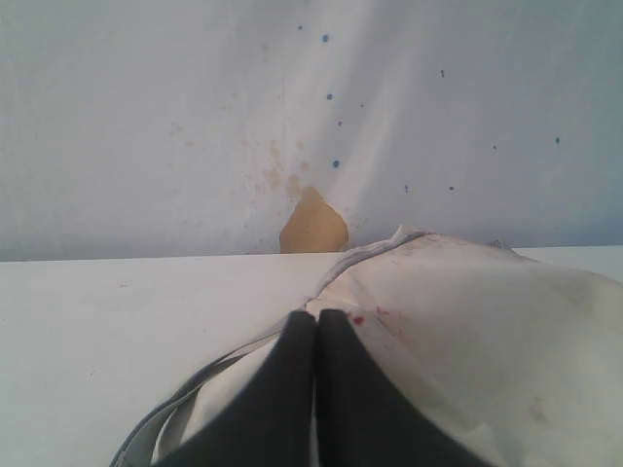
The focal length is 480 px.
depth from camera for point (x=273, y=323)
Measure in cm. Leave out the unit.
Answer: 55.8
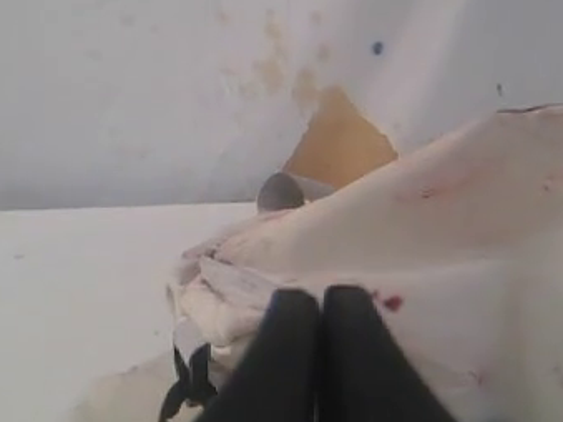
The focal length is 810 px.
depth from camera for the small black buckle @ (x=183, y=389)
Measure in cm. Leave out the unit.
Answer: 37.8
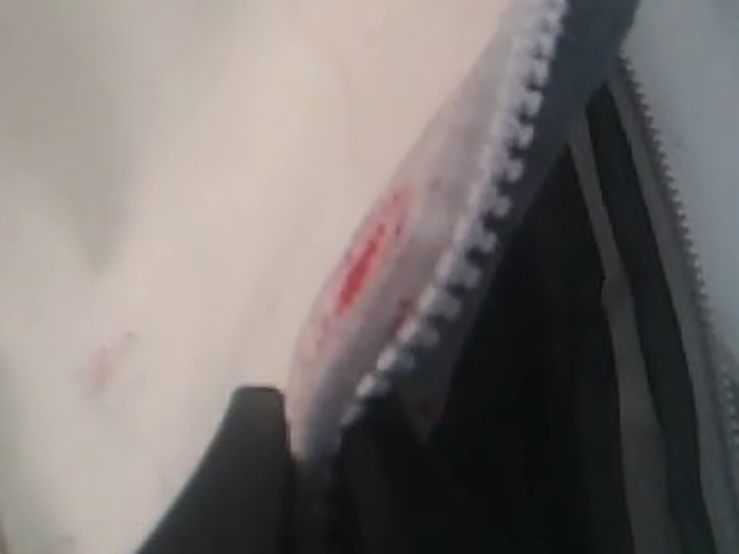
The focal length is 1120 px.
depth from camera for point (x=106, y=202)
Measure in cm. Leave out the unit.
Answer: 30.0
